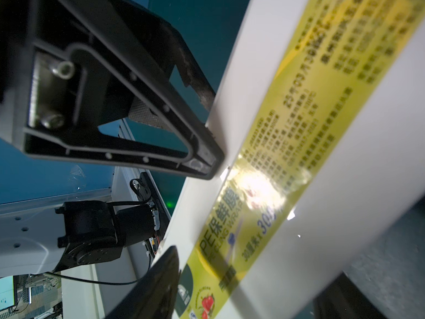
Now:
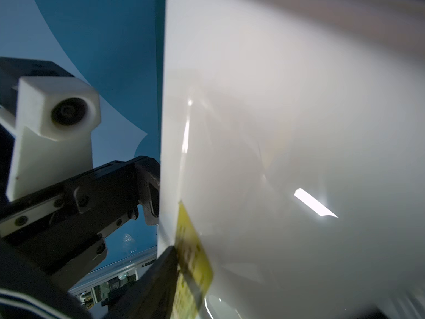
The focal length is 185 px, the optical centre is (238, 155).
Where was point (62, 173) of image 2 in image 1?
out of view
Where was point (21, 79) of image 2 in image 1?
out of view
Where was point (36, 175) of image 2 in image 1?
out of view
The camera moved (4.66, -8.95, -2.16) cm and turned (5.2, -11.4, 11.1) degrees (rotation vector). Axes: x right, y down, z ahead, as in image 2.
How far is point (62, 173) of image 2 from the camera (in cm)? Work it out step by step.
In image 1: out of view, so can't triangulate
Depth ≈ 13.5 cm
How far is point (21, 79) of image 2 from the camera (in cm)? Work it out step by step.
In image 1: out of view, so can't triangulate
Depth ≈ 9.2 cm
